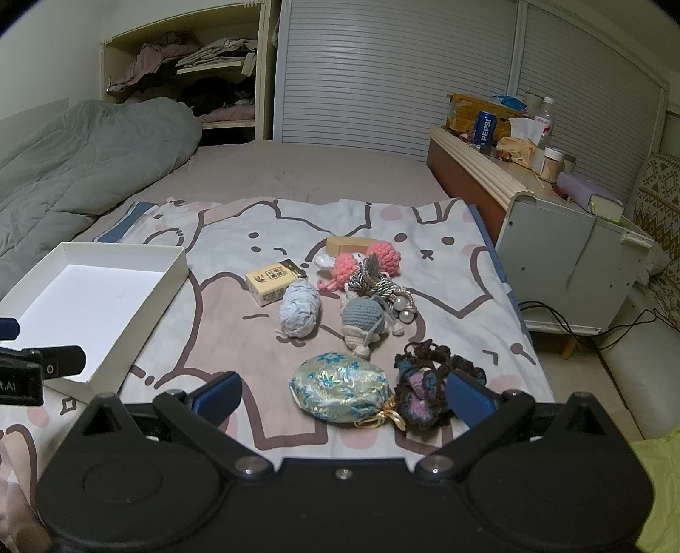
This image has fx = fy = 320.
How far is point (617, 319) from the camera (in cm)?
60.1
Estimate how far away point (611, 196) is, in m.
0.440
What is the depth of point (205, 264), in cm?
47.4
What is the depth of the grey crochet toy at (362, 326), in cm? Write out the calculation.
Physical size ≈ 5.8 cm
Edge pixels: (344, 339), (386, 310)
Apparent size = √((386 - 344)² + (339 - 310)²) = 51 px
Depth = focal length × physical size / apparent size = 320 × 5.8 / 51 = 36.4 cm
